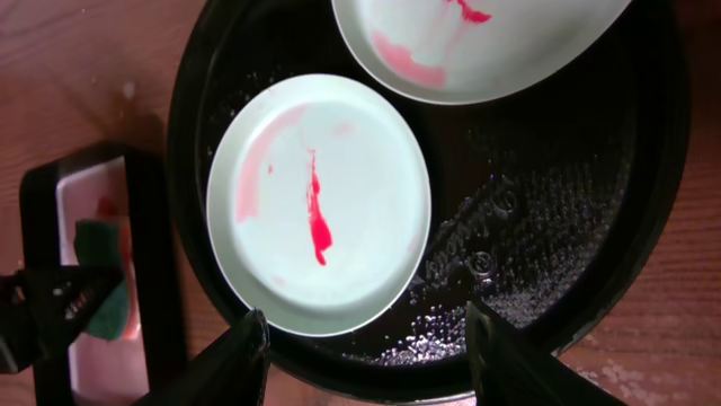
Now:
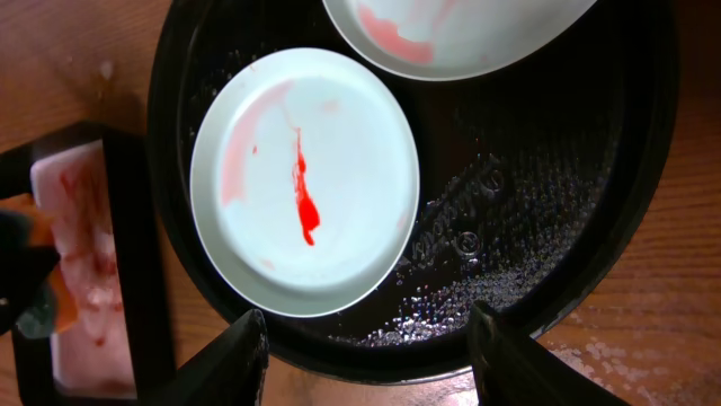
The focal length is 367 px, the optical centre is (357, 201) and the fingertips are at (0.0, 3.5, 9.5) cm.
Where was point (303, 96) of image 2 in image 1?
[317, 119]
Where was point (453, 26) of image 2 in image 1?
[466, 51]
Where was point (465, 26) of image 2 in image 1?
[478, 50]
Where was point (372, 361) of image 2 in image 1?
[386, 380]
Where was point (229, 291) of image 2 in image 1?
[242, 308]
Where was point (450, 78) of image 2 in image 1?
[462, 102]
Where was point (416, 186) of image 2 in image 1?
[427, 209]
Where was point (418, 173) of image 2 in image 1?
[429, 195]
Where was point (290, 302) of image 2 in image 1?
[302, 321]
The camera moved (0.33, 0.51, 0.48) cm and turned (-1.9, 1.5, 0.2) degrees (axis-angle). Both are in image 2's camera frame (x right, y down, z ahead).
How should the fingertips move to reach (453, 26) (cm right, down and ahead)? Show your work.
Match in image 1: (466, 51)
Lens distortion: small, but the parallax is too slight for a reliable depth
Depth by eye ≈ 21.7 cm
Right of the camera = (x - centre x) × depth / focal length = (453 - 357) × 21.7 / 367 = 5.7 cm
Down from the camera = (y - centre y) × depth / focal length = (26 - 201) × 21.7 / 367 = -10.3 cm
Offset = (right, down, depth) - fingertips = (5.7, -10.3, 21.7) - (0.0, 3.5, 9.5) = (5.7, -13.8, 12.2) cm
Between the fingers? no
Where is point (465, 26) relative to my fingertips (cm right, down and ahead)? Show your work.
Match in image 1: (478, 50)
Lens distortion: small, but the parallax is too slight for a reliable depth
Depth by eye ≈ 21.4 cm
Right of the camera = (x - centre x) × depth / focal length = (465 - 357) × 21.4 / 367 = 6.3 cm
Down from the camera = (y - centre y) × depth / focal length = (26 - 201) × 21.4 / 367 = -10.2 cm
Offset = (right, down, depth) - fingertips = (6.3, -10.2, 21.4) - (0.0, 3.5, 9.5) = (6.3, -13.7, 11.9) cm
Between the fingers? no
